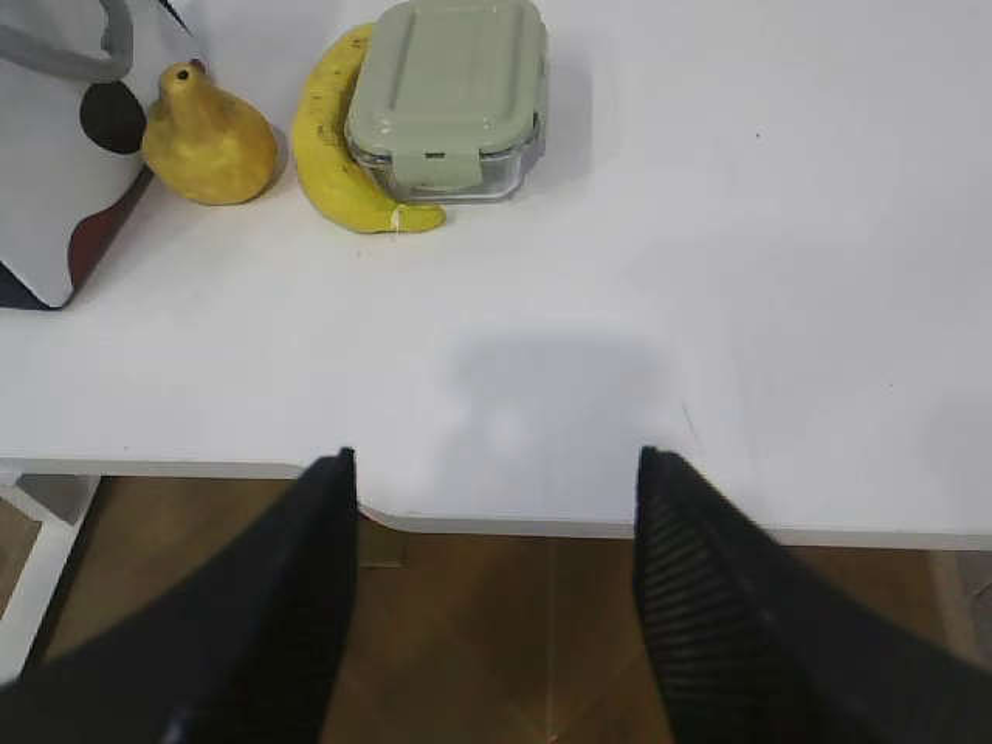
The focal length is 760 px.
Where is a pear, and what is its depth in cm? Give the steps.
Location: (210, 140)
Edge pixels: (168, 185), (242, 99)
Apparent span = sqrt((242 - 168)**2 + (185 - 99)**2) = 113 px
True span ~ 6.9 cm
Depth = focal length * true span / apparent span = 760 * 6.9 / 113 = 46.4 cm
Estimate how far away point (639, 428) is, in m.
0.364
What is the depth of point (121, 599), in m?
1.168
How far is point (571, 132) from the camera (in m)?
0.490
